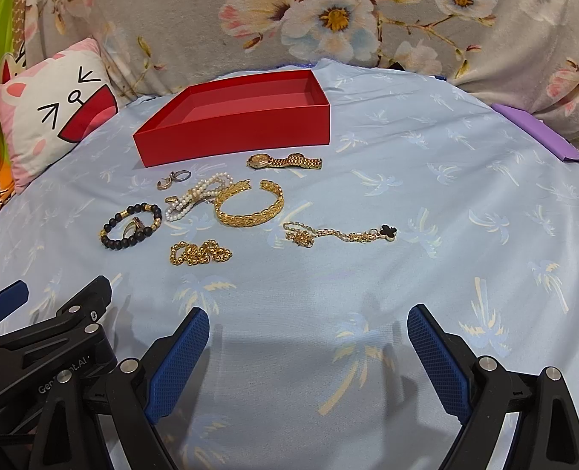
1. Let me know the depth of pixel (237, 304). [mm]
154
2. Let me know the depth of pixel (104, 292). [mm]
131
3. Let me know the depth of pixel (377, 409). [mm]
102
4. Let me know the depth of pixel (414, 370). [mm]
113
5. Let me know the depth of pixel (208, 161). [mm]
292
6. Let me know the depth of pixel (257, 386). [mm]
117
